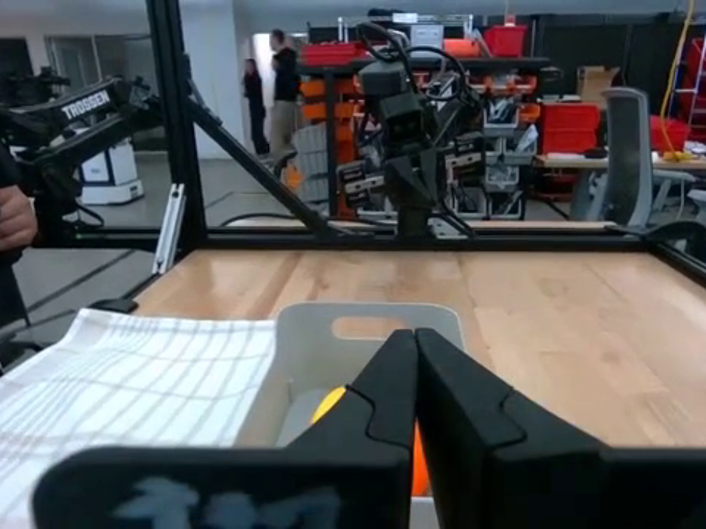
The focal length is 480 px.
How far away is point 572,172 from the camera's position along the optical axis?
2302 mm

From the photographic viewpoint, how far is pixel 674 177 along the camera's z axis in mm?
1950

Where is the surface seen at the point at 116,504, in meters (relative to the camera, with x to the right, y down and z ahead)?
(-0.018, 0.018, 0.036)

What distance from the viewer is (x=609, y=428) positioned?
344 millimetres

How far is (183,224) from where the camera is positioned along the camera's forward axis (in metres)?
0.740

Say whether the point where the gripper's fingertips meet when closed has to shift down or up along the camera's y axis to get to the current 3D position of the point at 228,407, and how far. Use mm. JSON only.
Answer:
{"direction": "down", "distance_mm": 87}

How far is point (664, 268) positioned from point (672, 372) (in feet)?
0.962

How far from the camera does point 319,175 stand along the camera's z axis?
2670 millimetres

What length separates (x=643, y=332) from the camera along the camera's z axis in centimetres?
47.4

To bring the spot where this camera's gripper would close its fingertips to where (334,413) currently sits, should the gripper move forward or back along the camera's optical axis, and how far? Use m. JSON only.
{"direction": "back", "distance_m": 0.043}

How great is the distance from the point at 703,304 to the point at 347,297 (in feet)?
1.343

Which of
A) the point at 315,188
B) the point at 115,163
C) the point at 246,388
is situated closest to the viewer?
the point at 246,388

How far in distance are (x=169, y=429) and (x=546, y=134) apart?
230.8cm

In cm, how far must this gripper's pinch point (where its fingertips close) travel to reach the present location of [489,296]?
48.5

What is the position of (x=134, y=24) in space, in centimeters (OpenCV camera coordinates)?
(-197.1, -217.2, 437.4)

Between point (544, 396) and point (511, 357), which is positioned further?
point (511, 357)

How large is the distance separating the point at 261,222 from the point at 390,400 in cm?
80.3

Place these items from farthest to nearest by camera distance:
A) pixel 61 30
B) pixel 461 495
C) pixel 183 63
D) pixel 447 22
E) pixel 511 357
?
pixel 61 30 → pixel 447 22 → pixel 183 63 → pixel 511 357 → pixel 461 495

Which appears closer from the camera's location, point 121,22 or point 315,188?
point 315,188

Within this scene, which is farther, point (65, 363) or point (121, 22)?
point (121, 22)

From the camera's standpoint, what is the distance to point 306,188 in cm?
274.2

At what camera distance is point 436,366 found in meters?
0.082

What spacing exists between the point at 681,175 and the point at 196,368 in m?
2.196

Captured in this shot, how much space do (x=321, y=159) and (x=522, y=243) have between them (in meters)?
2.043

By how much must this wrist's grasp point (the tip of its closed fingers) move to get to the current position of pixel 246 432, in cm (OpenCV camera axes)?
(-7.8, 8.2, 18.1)

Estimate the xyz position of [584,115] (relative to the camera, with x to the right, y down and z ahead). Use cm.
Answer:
(110.3, -71.0, 224.5)

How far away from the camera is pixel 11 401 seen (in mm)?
352
